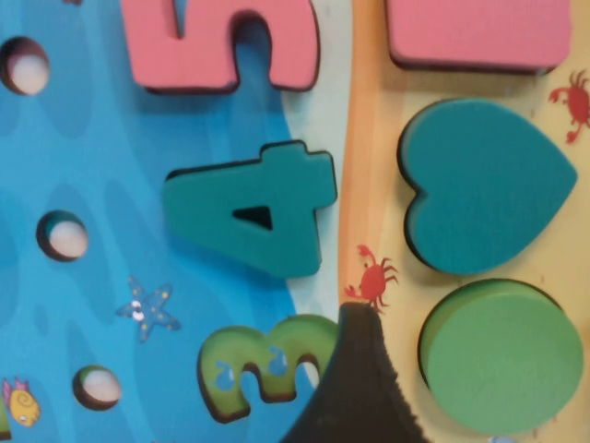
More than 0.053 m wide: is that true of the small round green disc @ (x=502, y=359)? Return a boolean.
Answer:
False
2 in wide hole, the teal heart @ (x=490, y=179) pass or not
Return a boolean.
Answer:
True
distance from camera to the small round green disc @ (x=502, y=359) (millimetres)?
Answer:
~127 mm.
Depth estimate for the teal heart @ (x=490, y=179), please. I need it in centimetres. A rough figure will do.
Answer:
~12 cm.
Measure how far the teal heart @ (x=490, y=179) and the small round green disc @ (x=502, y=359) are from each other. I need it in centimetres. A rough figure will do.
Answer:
~4 cm.
